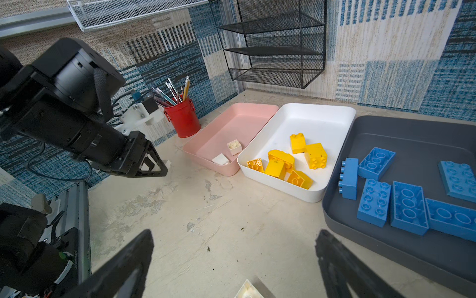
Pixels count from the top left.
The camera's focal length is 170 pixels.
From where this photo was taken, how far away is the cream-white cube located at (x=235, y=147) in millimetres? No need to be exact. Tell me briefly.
I'd say 437 millimetres.

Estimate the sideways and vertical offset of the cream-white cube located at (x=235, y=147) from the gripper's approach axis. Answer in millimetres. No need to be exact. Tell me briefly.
It's 5 millimetres right and 110 millimetres down.

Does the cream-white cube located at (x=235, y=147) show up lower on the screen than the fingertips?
No.

